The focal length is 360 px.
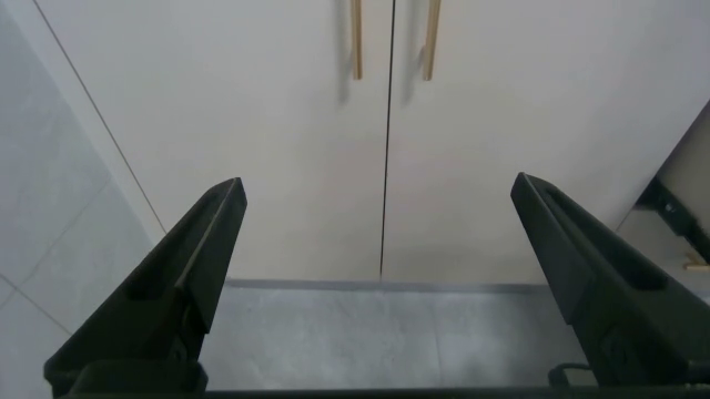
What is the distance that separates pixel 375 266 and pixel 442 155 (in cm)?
27.1

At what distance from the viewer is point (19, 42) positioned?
0.409 metres

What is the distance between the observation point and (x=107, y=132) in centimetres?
49.1

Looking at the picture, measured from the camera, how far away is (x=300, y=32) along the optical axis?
1.304 ft

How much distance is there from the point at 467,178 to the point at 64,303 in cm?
57.5

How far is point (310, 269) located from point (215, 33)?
43.8cm

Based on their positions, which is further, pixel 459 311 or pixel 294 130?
pixel 459 311

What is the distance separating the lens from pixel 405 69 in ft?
1.395

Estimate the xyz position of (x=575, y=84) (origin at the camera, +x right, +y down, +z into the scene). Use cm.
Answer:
(26.5, -13.9, 43.5)

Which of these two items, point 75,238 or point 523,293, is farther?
point 523,293

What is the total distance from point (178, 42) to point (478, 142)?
15.18 inches

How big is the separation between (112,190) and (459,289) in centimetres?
69.4

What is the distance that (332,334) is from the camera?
0.760m

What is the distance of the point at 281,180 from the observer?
0.544 metres

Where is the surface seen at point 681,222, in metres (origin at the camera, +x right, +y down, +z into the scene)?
(0.456, 0.029, 0.505)

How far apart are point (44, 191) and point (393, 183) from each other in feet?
1.476

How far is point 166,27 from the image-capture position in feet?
1.300

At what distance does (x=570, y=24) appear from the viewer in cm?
38.9

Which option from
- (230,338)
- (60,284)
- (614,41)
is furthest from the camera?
(230,338)

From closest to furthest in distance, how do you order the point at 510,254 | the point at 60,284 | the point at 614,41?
the point at 614,41 < the point at 60,284 < the point at 510,254

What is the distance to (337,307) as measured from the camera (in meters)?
0.802

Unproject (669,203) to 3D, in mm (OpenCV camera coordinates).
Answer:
(457, 3, 526)

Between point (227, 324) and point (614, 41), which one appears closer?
point (614, 41)
